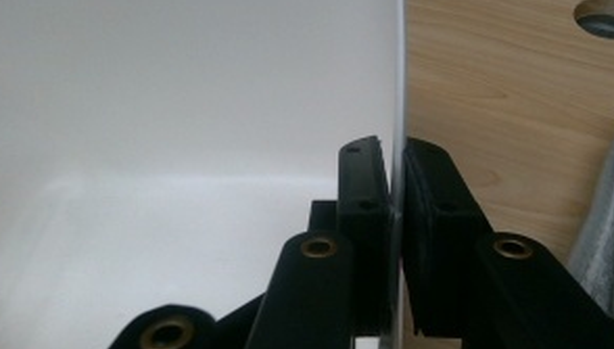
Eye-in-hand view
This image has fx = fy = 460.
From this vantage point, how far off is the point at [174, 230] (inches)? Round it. 10 in
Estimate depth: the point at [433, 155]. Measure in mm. 94 mm
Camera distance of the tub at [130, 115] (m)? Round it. 0.25 m
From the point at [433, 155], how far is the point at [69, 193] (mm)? 259 mm
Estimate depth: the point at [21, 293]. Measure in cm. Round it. 26 cm
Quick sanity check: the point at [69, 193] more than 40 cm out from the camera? no
